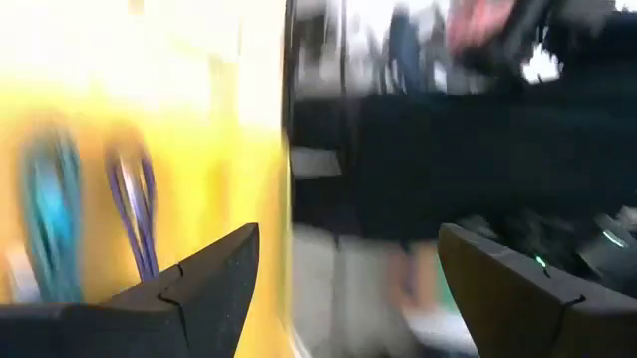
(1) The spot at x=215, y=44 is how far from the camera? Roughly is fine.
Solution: 26 centimeters
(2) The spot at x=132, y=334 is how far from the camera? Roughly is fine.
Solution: 5 centimeters
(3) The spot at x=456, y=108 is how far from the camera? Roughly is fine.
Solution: 50 centimeters
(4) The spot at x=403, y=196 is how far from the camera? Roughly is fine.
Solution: 54 centimeters
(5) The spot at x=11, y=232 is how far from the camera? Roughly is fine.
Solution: 16 centimeters
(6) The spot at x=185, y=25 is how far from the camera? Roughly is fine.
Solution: 24 centimeters
